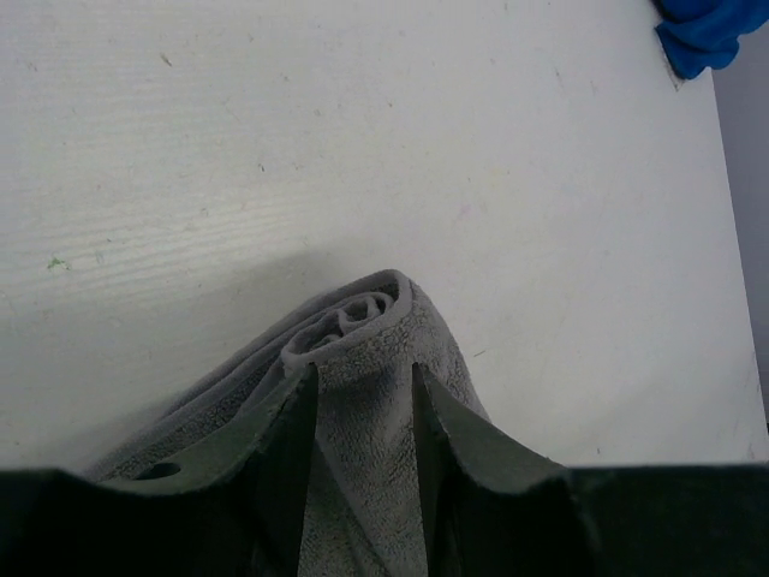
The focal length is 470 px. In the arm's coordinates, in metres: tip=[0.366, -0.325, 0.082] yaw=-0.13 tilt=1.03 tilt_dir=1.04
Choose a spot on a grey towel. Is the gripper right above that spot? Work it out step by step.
Grey towel: at (364, 493)
Going straight down, the gripper lands at: (351, 367)
Gap right in the picture ≈ 0.014 m
Gap up in the picture ≈ -0.049 m
Picture right, in the arm's axes = (cos(yaw), sin(yaw)) = (cos(-0.13), sin(-0.13)) = (0.992, -0.130)
Picture up, in the arm's axes = (-sin(yaw), cos(yaw)) = (0.130, 0.992)
Move = gap right × picture right + gap up × picture up = 0.014 × (0.992, -0.130) + (-0.049) × (0.130, 0.992) = (0.008, -0.050) m
New position = tip + move = (0.366, -0.325) + (0.008, -0.050) = (0.374, -0.375) m
Length of the move = √(0.008² + (-0.050)²) = 0.051 m
Lined up (within 0.02 m)? 0.051 ≥ 0.02, so no
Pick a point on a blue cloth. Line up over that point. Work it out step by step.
Blue cloth: at (698, 30)
Going straight down, the gripper lands at: (351, 367)
Gap right in the picture ≈ 0.351 m
Gap up in the picture ≈ 0.265 m
Picture right, in the arm's axes = (cos(yaw), sin(yaw)) = (cos(-0.13), sin(-0.13)) = (0.992, -0.130)
Picture up, in the arm's axes = (-sin(yaw), cos(yaw)) = (0.130, 0.992)
Move = gap right × picture right + gap up × picture up = 0.351 × (0.992, -0.130) + 0.265 × (0.130, 0.992) = (0.383, 0.217) m
New position = tip + move = (0.366, -0.325) + (0.383, 0.217) = (0.749, -0.108) m
Length of the move = √(0.383² + 0.217²) = 0.440 m
Lined up already (within 0.02 m)? 0.440 ≥ 0.02, so no
